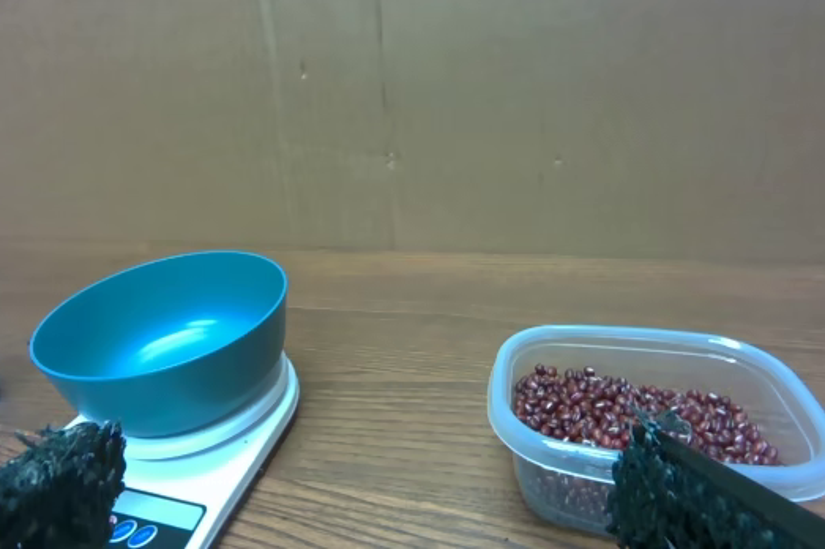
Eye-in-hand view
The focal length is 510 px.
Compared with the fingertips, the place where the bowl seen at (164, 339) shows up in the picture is higher.
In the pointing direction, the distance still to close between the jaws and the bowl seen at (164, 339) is 279 millimetres.
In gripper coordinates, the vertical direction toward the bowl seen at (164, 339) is down.
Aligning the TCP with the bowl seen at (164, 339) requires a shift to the left.
